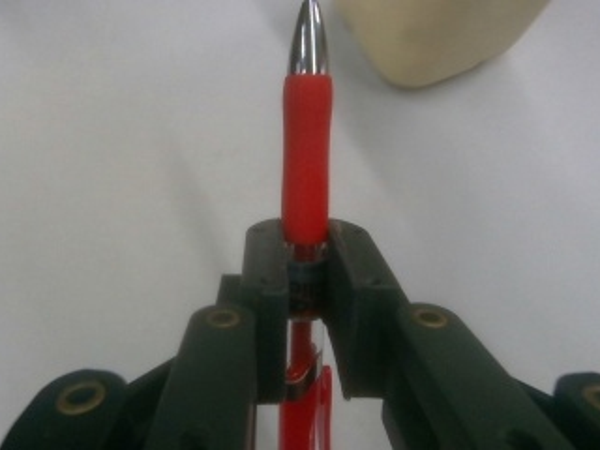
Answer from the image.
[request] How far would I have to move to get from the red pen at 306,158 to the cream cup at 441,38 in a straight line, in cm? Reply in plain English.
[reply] ~13.5 cm
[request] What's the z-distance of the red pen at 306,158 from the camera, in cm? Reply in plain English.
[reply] Roughly 8.0 cm.
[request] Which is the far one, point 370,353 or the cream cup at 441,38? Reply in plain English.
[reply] The cream cup at 441,38 is further away.
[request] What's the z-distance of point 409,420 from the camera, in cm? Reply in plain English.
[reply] It's about 6.5 cm away.
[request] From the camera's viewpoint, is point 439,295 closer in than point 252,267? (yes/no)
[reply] no
